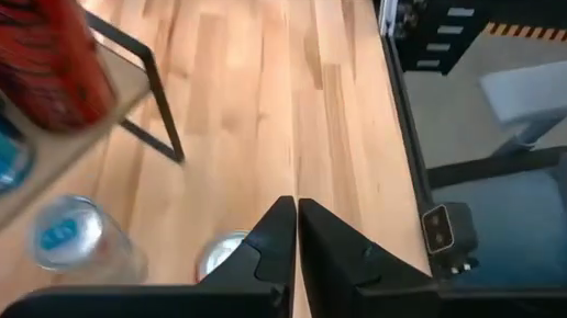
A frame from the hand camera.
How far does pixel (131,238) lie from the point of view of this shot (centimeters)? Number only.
35.7
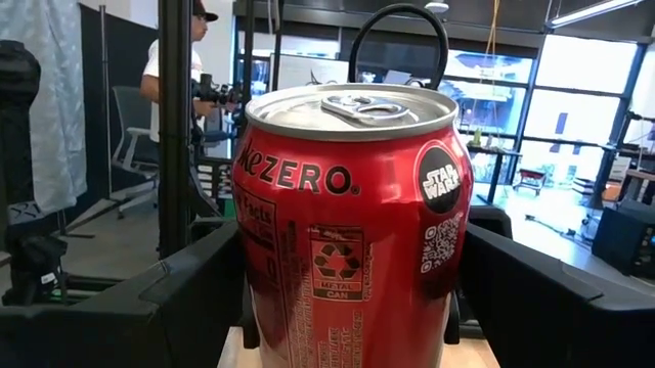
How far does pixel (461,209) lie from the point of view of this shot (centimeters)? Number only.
7.7
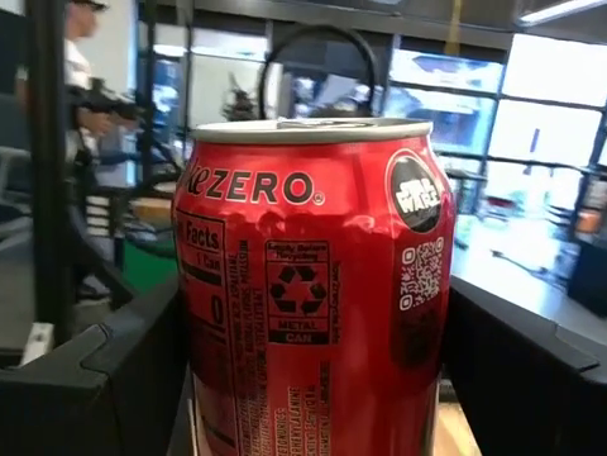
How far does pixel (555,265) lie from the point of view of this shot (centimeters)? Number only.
362.8
